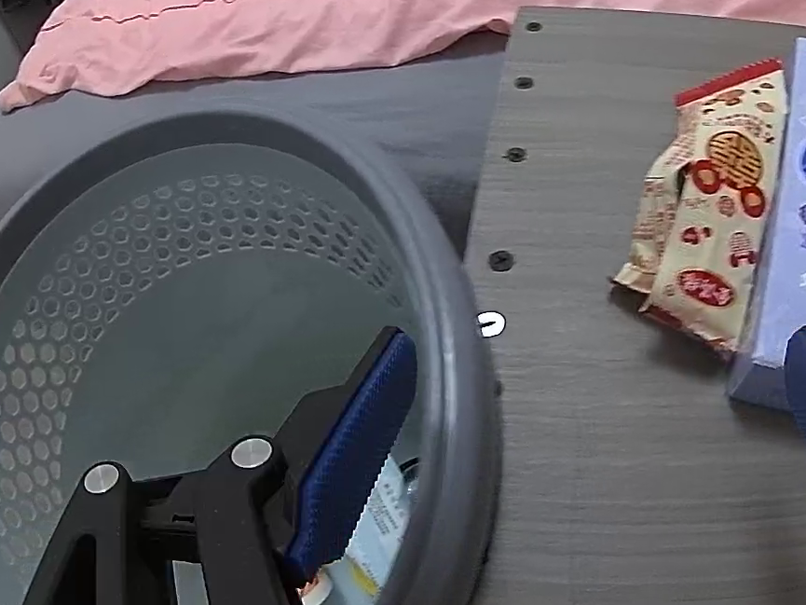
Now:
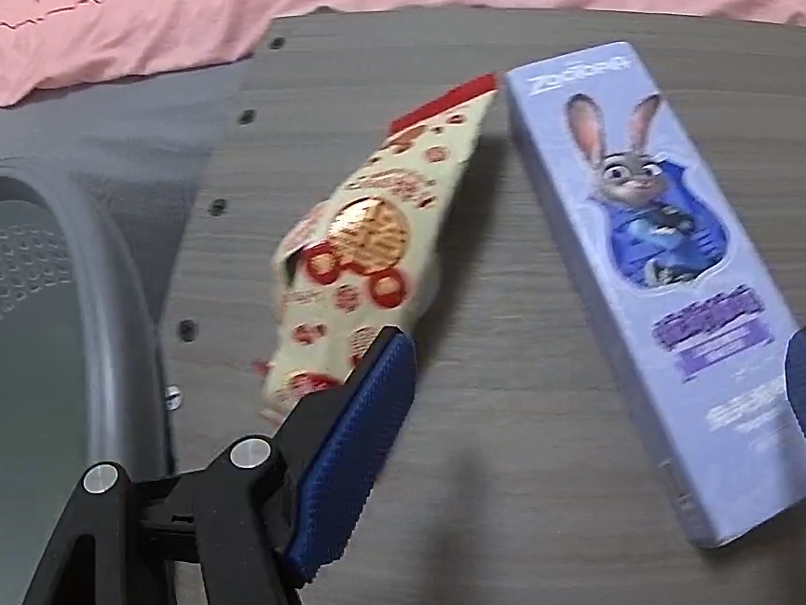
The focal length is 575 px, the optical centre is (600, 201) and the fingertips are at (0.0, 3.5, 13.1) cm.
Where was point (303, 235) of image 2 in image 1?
[682, 155]
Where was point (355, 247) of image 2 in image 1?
[728, 166]
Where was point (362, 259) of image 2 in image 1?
[733, 176]
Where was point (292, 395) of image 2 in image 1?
[678, 290]
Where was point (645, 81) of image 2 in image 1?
out of view
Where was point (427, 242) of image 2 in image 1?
[773, 170]
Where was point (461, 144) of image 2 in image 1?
[780, 102]
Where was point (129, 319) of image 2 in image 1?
[448, 243]
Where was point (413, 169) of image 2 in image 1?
[754, 115]
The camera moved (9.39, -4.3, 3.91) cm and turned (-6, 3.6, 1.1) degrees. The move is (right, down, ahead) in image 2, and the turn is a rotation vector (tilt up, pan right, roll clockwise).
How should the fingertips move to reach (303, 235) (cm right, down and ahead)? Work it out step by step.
Match in image 1: (682, 155)
Lens distortion: too large to triangulate
Depth by eye ≈ 13.9 cm
Right of the camera ≈ -8.0 cm
Down from the camera ≈ 0.9 cm
Offset = (right, down, depth) - fingertips = (-8.0, 0.9, 13.9) - (0.0, 3.5, 13.1) = (-8.0, -2.6, 0.8) cm
Between the fingers? no
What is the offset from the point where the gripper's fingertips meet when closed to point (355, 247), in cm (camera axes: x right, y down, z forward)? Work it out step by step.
Match in image 1: (728, 166)
Lens distortion: large, but it mostly cancels out here
With the camera's turn undone = (728, 166) rotated by (6, -3.6, -1.1) degrees = (691, 104)
Parallax in x = 691 - 355 = 336 px
Pixels from centre = 691 - 600 = 91 px
Depth = (focal length × move right - pixels from centre × move ahead) / parallax = (575 × 9.39 - 91 × 3.91) / 336 = (5399.25 - 355.81) / 336 = 5043.44 / 336 = 15.0 cm
Right of the camera ≈ -6.8 cm
Down from the camera ≈ 1.3 cm
Offset = (right, down, depth) - fingertips = (-6.8, 1.3, 15.0) - (0.0, 3.5, 13.1) = (-6.8, -2.2, 1.9) cm
Between the fingers? no
